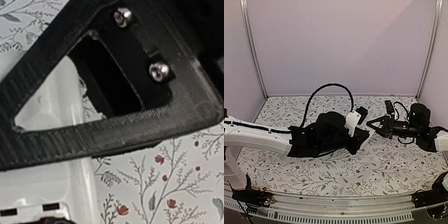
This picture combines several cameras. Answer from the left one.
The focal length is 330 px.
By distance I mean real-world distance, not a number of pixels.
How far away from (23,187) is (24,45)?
39.9 centimetres

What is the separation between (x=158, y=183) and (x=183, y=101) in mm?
278

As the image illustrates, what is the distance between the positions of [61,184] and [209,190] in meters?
0.308

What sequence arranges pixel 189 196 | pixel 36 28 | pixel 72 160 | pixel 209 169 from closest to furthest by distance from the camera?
pixel 72 160
pixel 189 196
pixel 209 169
pixel 36 28

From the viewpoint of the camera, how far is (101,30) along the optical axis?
0.367 feet

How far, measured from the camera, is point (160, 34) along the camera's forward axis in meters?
0.102

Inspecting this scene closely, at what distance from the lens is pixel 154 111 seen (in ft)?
0.332

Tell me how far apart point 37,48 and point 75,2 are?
0.019 m

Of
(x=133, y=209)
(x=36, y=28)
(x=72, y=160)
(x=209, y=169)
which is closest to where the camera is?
(x=72, y=160)

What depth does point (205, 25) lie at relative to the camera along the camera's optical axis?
10.2 cm

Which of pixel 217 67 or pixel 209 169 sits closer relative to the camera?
pixel 217 67

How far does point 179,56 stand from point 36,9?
18.93 inches

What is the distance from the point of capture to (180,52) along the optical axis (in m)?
0.102

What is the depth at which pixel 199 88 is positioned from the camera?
0.102 metres

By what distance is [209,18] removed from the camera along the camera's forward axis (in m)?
0.100

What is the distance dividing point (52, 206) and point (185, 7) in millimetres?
77

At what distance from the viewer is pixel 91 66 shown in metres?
0.128

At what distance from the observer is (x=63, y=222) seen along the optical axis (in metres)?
0.091

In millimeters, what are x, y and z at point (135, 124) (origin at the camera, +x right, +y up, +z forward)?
(7, -4, 100)

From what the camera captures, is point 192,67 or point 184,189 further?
point 184,189

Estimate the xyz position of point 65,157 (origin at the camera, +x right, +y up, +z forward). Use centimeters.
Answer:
(-1.4, -1.3, 9.7)

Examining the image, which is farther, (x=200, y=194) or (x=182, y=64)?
(x=200, y=194)

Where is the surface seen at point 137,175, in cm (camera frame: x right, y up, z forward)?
(2.9, -7.1, 36.7)
